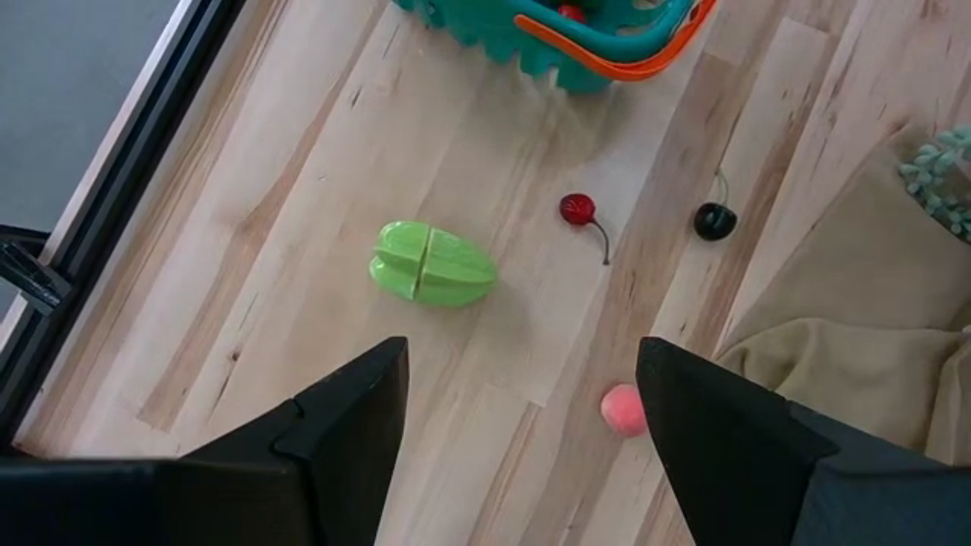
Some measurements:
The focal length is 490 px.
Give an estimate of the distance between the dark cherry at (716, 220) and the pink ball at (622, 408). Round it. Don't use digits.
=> fourteen centimetres
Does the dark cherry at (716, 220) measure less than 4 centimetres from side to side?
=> yes
